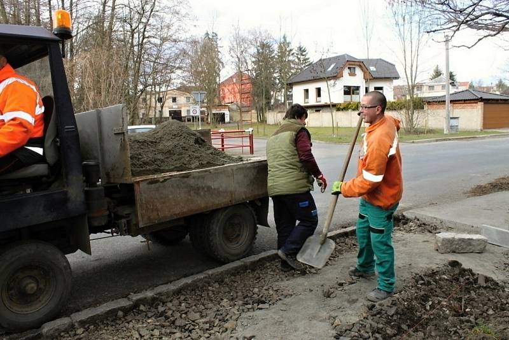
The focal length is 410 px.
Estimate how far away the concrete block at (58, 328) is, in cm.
314.1
